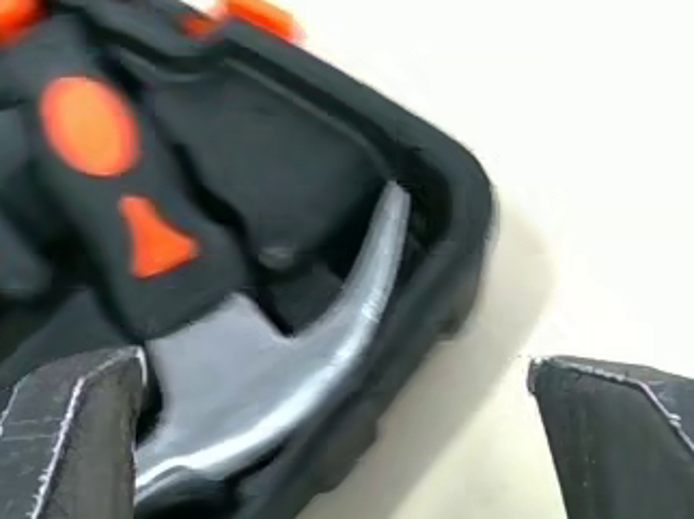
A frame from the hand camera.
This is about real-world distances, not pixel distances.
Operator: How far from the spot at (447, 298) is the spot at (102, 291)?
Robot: around 0.075 meters
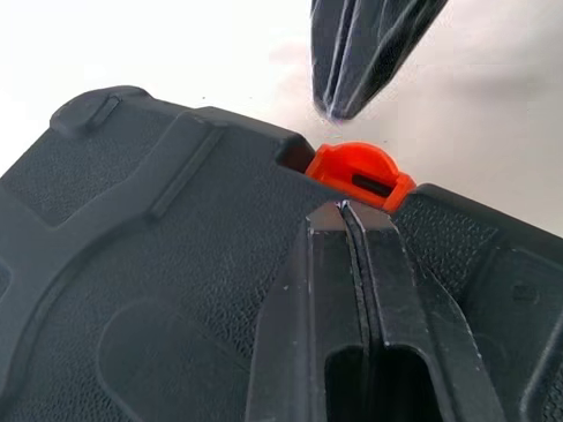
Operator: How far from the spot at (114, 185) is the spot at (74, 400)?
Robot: around 0.062 meters
